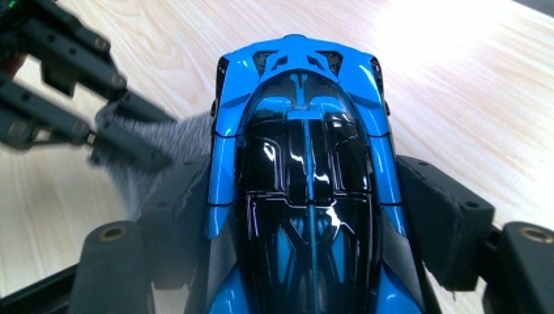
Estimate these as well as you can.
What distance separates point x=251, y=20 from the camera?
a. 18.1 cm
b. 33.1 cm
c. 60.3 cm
b.
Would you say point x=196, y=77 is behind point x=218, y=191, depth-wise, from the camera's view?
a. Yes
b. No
a.
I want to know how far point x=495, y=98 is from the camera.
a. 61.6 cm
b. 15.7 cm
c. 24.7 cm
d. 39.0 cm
c.
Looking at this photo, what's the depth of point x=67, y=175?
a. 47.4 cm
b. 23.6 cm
b.
